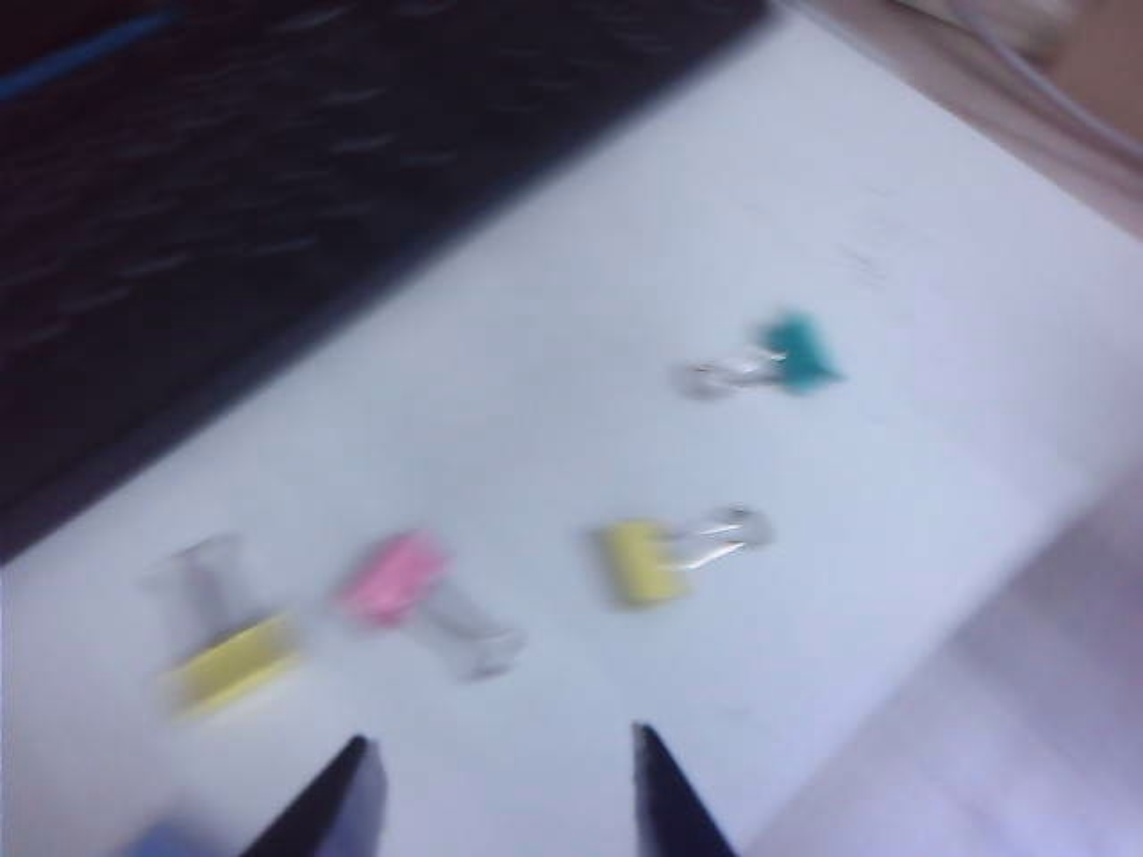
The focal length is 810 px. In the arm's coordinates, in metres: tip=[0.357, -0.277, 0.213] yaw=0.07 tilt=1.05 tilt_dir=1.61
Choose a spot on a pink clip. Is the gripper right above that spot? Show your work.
Pink clip: at (395, 575)
Where the gripper would land: (515, 847)
Error right in the image ≈ -0.039 m
Error up in the image ≈ 0.068 m
Image right, in the arm's axes = (cos(yaw), sin(yaw)) = (cos(0.07), sin(0.07)) = (0.998, 0.070)
Image up, in the arm's axes = (-sin(yaw), cos(yaw)) = (-0.070, 0.998)
Move = error right × image right + error up × image up = -0.039 × (0.998, 0.070) + 0.068 × (-0.070, 0.998) = (-0.044, 0.065) m
Goal = tip + move = (0.357, -0.277) + (-0.044, 0.065) = (0.313, -0.212) m
Distance to move = √((-0.044)² + 0.065²) = 0.078 m
Lined up (within 0.02 m)? 0.078 ≥ 0.02, so no
